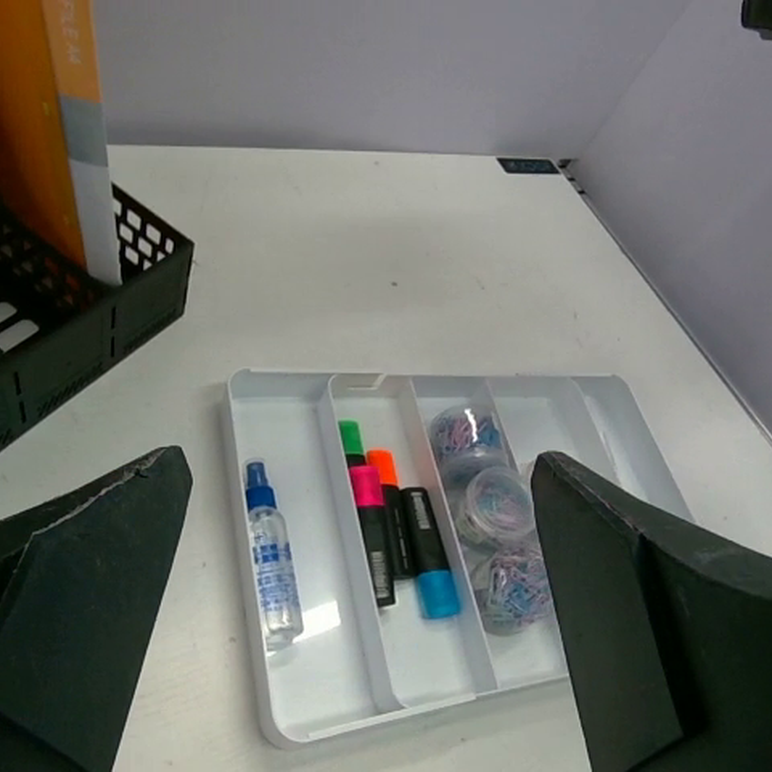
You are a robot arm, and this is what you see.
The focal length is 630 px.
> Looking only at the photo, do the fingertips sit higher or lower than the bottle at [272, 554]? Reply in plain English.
The fingertips are higher in the photo.
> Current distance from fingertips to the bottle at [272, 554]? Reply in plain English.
The distance from the fingertips to the bottle at [272, 554] is 311 mm.
